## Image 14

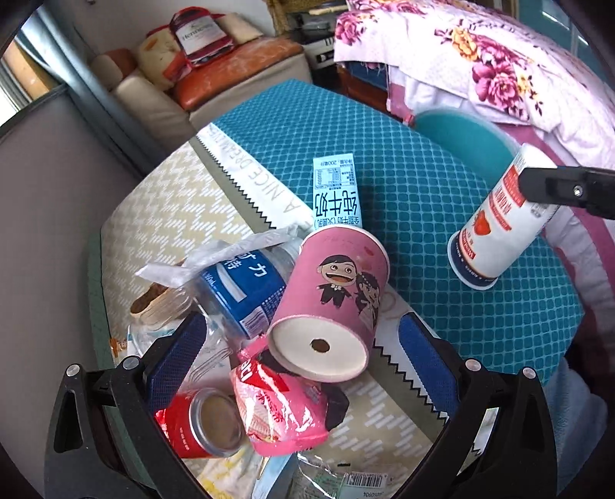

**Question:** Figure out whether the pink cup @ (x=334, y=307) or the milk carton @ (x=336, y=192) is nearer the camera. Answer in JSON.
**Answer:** {"result": "pink cup"}

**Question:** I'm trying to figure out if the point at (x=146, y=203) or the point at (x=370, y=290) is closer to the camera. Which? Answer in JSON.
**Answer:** {"result": "point at (x=370, y=290)"}

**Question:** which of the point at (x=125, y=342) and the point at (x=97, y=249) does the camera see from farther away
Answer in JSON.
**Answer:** {"result": "point at (x=97, y=249)"}

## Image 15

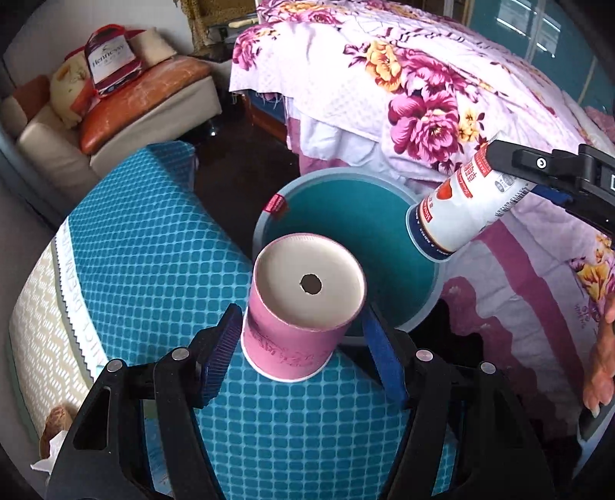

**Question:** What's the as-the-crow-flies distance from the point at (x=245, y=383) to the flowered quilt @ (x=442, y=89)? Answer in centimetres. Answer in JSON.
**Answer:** {"result_cm": 40.6}

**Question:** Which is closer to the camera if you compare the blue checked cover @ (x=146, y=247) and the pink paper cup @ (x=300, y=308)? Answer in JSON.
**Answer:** {"result": "pink paper cup"}

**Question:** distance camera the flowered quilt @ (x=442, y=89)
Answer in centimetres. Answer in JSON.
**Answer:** {"result_cm": 22.4}

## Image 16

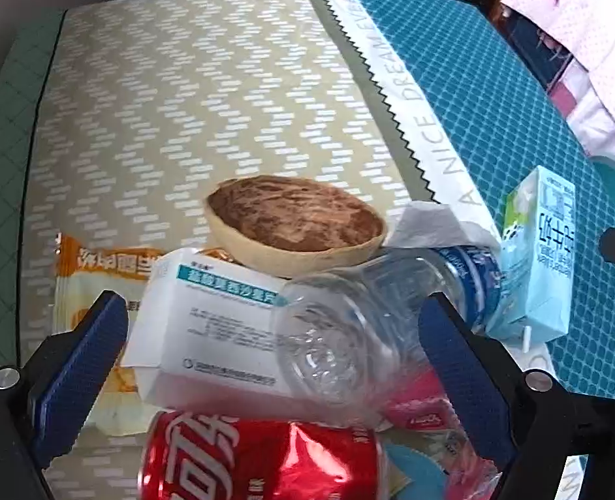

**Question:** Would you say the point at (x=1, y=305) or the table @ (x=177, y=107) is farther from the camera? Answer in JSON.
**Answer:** {"result": "table @ (x=177, y=107)"}

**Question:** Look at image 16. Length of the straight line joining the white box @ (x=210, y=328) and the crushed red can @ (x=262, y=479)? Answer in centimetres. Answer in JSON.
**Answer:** {"result_cm": 6.9}

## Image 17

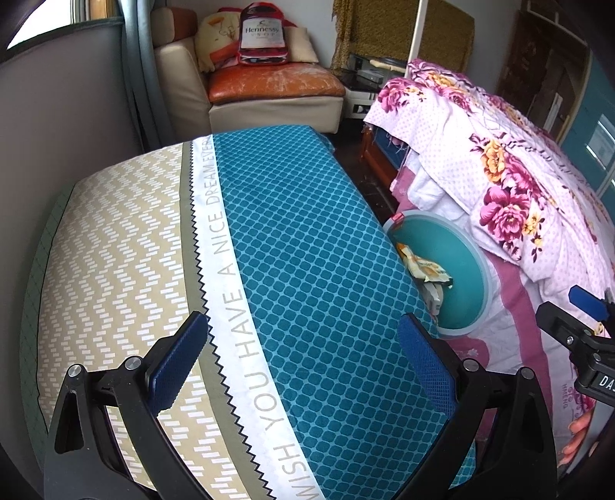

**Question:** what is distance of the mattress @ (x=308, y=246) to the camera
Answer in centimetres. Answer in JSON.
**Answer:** {"result_cm": 26.6}

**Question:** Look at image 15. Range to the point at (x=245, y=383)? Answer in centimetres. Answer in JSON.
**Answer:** {"result_cm": 15.8}

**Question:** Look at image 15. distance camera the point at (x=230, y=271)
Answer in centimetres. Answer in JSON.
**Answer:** {"result_cm": 19.7}

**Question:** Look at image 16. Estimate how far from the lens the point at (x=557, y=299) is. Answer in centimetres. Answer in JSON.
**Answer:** {"result_cm": 21.1}

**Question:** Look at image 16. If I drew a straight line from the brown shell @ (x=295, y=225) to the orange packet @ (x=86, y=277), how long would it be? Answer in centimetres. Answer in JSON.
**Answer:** {"result_cm": 13.1}

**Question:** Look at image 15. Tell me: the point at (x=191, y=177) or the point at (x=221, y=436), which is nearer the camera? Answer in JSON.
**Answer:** {"result": "point at (x=221, y=436)"}

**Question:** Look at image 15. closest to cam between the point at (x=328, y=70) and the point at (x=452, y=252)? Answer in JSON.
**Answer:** {"result": "point at (x=452, y=252)"}

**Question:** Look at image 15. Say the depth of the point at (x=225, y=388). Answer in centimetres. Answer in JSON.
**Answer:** {"result_cm": 15.7}

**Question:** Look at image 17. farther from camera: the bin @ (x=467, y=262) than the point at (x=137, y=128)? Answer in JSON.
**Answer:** {"result": false}

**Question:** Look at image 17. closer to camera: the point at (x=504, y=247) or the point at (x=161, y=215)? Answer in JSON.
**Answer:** {"result": "point at (x=161, y=215)"}

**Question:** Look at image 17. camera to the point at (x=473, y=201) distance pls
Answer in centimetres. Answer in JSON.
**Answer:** {"result_cm": 40.4}

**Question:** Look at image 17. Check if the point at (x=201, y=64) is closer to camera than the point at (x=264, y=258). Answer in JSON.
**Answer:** {"result": false}

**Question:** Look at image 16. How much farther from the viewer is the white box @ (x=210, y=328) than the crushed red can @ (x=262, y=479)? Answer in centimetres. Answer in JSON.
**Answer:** {"result_cm": 3.7}

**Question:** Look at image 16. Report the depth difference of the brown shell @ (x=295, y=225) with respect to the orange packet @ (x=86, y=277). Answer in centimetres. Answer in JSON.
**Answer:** {"result_cm": 6.7}

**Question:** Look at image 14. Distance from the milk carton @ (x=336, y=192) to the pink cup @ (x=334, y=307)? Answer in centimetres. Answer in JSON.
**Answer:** {"result_cm": 10.9}

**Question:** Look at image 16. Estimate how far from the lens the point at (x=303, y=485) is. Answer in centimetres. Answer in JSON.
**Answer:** {"result_cm": 13.1}

